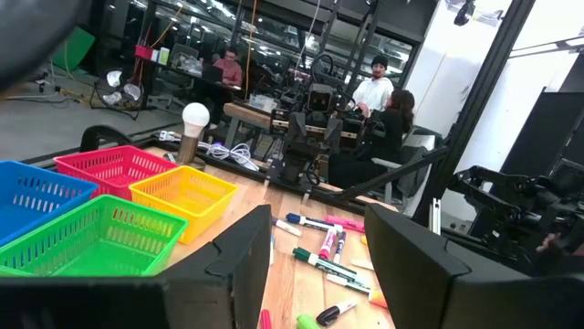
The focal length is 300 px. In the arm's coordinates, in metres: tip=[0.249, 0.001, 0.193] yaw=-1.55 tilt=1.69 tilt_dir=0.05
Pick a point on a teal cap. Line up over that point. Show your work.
Teal cap: pixel (301, 252)
Going straight down, the gripper lands: below the image
Error right in the image ≈ 0.057 m
Error up in the image ≈ 0.333 m
Image right, in the arm's axes = (cos(yaw), sin(yaw)) = (cos(-1.55), sin(-1.55)) = (0.021, -1.000)
Image up, in the arm's axes = (-sin(yaw), cos(yaw)) = (1.000, 0.021)
Move = error right · image right + error up · image up = 0.057 · (0.021, -1.000) + 0.333 · (1.000, 0.021) = (0.334, -0.050) m
Target = tip + move = (0.249, 0.001) + (0.334, -0.050) = (0.583, -0.049) m
Length of the move = √(0.334² + (-0.050)²) = 0.338 m
Lined up before the move (within 0.02 m)? 0.338 ≥ 0.02, so no
